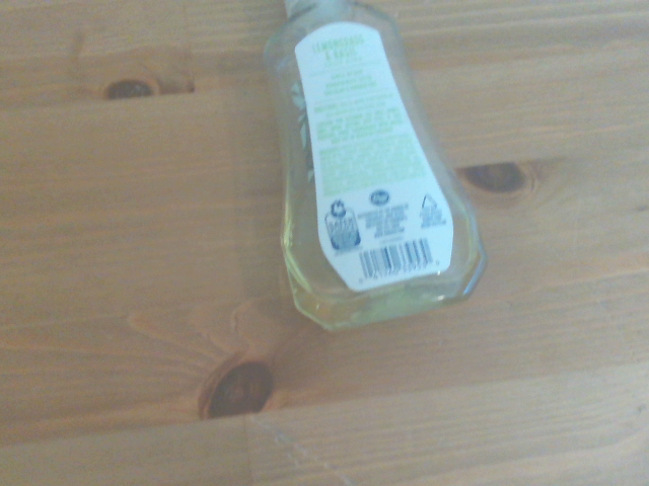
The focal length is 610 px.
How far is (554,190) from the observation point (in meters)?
0.262

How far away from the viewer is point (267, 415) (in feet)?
0.793

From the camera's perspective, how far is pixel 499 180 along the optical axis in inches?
10.29

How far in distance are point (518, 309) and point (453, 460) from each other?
6.6cm

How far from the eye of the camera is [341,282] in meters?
0.218

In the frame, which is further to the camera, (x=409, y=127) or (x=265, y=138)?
(x=265, y=138)

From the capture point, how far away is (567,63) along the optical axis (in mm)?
273

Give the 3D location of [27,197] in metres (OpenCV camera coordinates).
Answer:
(-0.118, -0.021, 0.250)

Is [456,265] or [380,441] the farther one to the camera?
[380,441]

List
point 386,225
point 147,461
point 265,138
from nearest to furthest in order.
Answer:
point 386,225, point 147,461, point 265,138

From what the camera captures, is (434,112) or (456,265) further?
(434,112)

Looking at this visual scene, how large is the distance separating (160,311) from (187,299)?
0.037 ft

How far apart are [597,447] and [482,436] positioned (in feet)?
0.154

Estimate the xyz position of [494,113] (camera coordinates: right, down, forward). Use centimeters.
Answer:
(7.5, -5.9, 26.6)

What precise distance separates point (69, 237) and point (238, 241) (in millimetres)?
67

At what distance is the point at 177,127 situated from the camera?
258 mm

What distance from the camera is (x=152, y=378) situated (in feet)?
0.794

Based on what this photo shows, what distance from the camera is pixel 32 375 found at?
0.786 feet

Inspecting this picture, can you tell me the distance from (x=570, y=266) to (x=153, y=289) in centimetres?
17.1

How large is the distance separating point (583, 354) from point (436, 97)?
0.406 ft

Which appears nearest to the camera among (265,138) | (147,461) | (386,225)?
(386,225)

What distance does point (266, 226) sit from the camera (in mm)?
253

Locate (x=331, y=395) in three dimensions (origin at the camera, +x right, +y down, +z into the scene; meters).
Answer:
(0.004, 0.058, 0.244)
